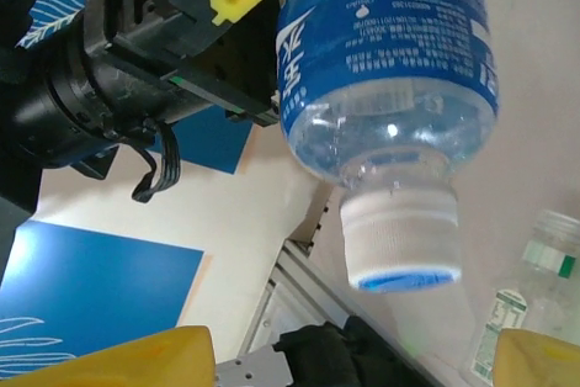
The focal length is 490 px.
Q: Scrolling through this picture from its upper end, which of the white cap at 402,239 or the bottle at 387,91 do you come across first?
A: the bottle
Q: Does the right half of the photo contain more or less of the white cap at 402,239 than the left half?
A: more
